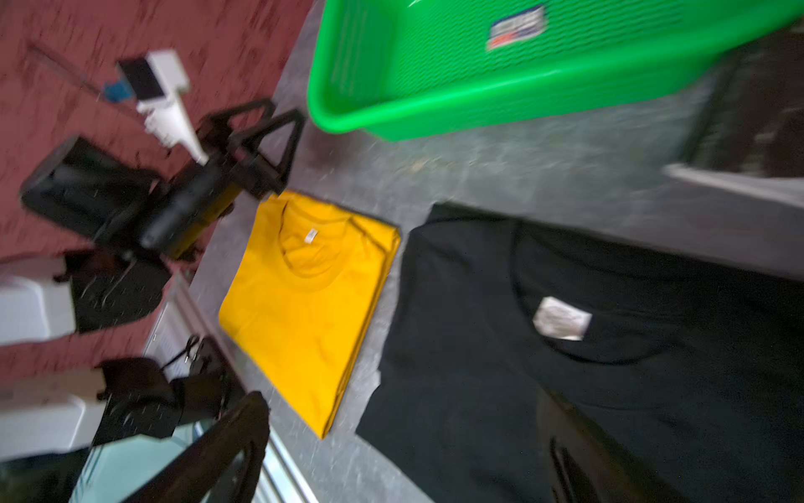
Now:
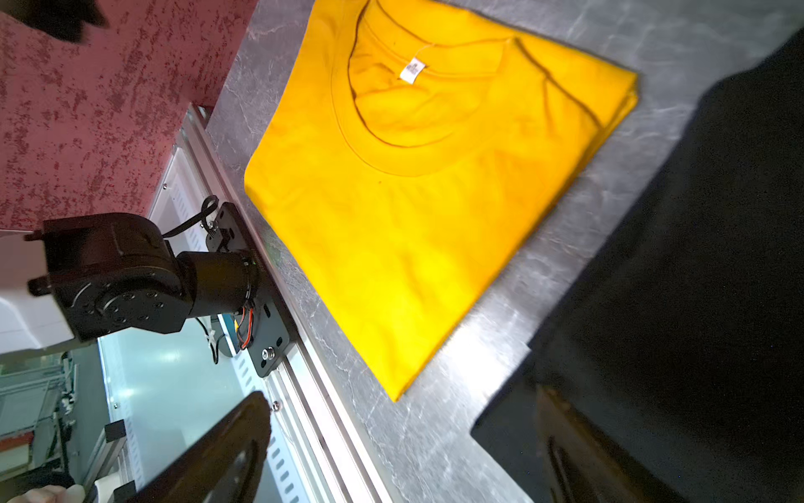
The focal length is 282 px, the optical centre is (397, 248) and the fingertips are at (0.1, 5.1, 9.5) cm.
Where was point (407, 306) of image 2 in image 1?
[320, 370]
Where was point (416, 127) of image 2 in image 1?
[315, 265]
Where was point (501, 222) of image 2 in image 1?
[356, 306]
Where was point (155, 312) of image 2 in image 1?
[156, 421]
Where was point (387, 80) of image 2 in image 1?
[300, 242]
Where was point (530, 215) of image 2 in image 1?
[370, 300]
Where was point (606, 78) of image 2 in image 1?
[384, 231]
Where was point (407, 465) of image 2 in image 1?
[337, 487]
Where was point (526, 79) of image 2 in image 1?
[355, 235]
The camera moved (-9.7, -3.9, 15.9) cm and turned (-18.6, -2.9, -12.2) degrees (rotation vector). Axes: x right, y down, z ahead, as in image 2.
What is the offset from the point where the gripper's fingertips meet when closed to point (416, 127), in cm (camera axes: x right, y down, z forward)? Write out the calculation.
Match in image 1: (315, 265)
Lens distortion: small
Without the rotation = (315, 265) rotated by (18.6, 2.9, 12.2) degrees = (335, 156)
Shift in x = 335 - 416 = -81 px
Pixels from centre = 335 - 397 = -62 px
Depth = (focal length * move right - pixels from centre * move ahead) / shift = (282 * (-9.7) - (-62) * 15.9) / (-81) = (-2735.4 - (-985.8)) / (-81) = -1749.6 / (-81) = 21.6 cm
Right of the camera ~ 1.5 cm
Down from the camera ~ -8.6 cm
From the fingertips = (right, down, depth) - fingertips = (1.5, -8.6, 21.6) - (0.1, 5.1, 9.5) = (1.4, -13.7, 12.1) cm
Between the fingers? no
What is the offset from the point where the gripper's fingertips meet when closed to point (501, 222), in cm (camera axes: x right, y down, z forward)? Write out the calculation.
Match in image 1: (356, 306)
Lens distortion: small
Without the rotation = (356, 306) rotated by (18.6, 2.9, 12.2) degrees = (369, 206)
Shift in x = 369 - 501 = -132 px
Pixels from centre = 369 - 397 = -28 px
Depth = (focal length * move right - pixels from centre * move ahead) / shift = (282 * (-9.7) - (-28) * 15.9) / (-132) = (-2735.4 - (-445.2)) / (-132) = -2290.2 / (-132) = 17.3 cm
Right of the camera = (x - centre x) * depth / focal length = (501 - 397) * 17.3 / 282 = 6.4 cm
Down from the camera = (y - centre y) * depth / focal length = (222 - 248) * 17.3 / 282 = -1.6 cm
From the fingertips = (right, down, depth) - fingertips = (6.4, -1.6, 17.3) - (0.1, 5.1, 9.5) = (6.3, -6.7, 7.8) cm
Between the fingers? no
